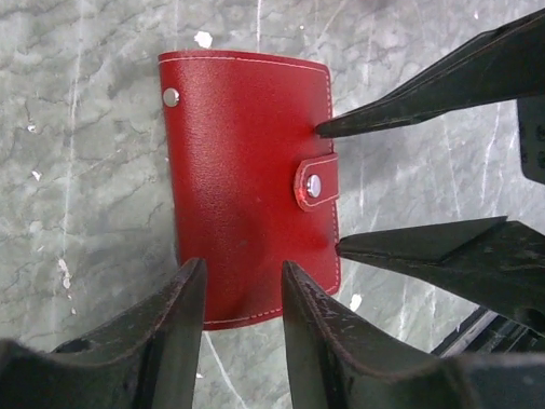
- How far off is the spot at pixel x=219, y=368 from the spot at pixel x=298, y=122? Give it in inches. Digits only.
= 4.5
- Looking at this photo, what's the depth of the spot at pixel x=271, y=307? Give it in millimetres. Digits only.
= 176
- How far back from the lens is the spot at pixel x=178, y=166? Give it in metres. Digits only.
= 0.160
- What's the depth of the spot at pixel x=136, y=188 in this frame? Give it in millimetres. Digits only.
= 157
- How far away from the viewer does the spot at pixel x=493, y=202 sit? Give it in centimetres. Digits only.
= 33.9
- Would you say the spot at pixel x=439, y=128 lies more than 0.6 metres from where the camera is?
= Nope.
